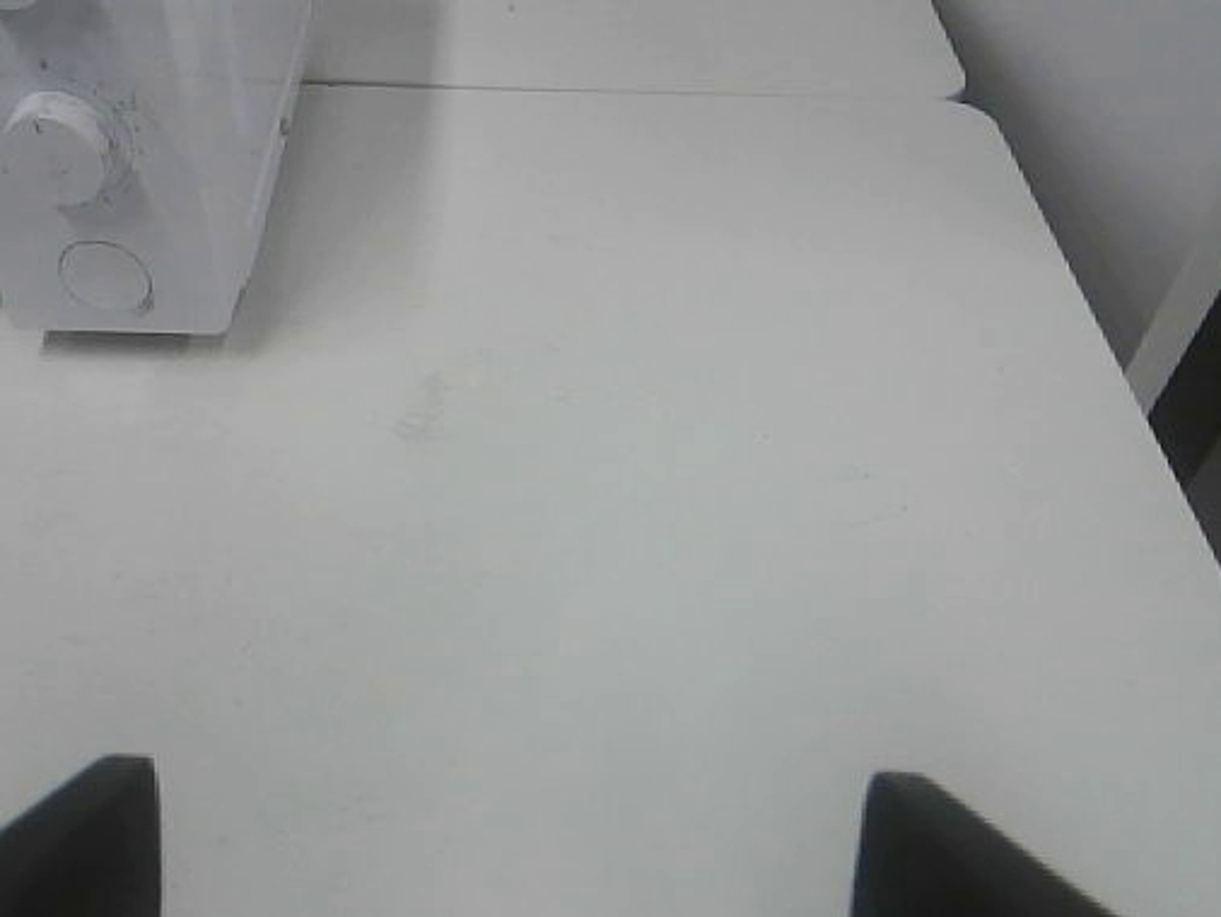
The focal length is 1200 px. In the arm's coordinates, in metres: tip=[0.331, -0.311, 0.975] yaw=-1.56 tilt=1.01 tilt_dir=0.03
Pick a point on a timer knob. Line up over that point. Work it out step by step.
Timer knob: pixel (63, 155)
Going straight down, the gripper lands: below the picture
Error right in the picture ~ -0.163 m
Error up in the picture ~ 0.325 m
Picture right, in the arm's axes = (cos(yaw), sin(yaw)) = (cos(-1.56), sin(-1.56)) = (0.011, -1.000)
Picture up, in the arm's axes = (-sin(yaw), cos(yaw)) = (1.000, 0.011)
Move = error right * picture right + error up * picture up = -0.163 * (0.011, -1.000) + 0.325 * (1.000, 0.011) = (0.323, 0.167) m
New position = tip + move = (0.331, -0.311) + (0.323, 0.167) = (0.654, -0.144) m
Length of the move = sqrt(0.323**2 + 0.167**2) = 0.364 m
Lined up already (within 0.02 m)? 0.364 >= 0.02, so no
